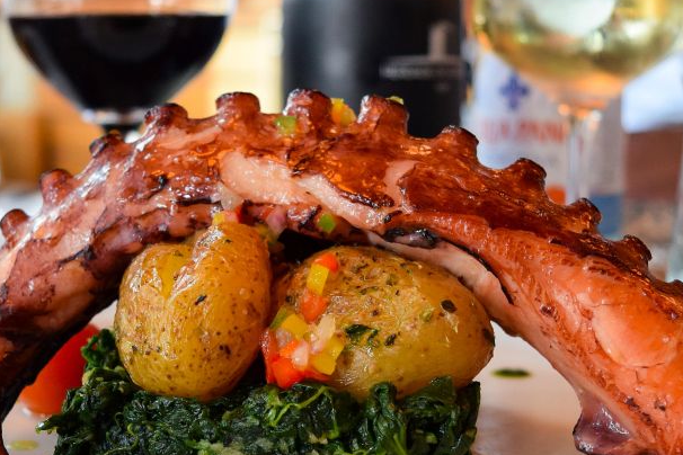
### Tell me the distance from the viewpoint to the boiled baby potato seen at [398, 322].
It's 18.4in away.

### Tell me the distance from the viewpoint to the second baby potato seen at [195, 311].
It's 18.1in away.

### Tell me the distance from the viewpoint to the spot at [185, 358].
It's 18.3in away.

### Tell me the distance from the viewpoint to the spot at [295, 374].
It's 18.5in away.

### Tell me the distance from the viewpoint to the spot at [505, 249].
It's 18.2in away.

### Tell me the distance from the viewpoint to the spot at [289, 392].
It's 18.5in away.

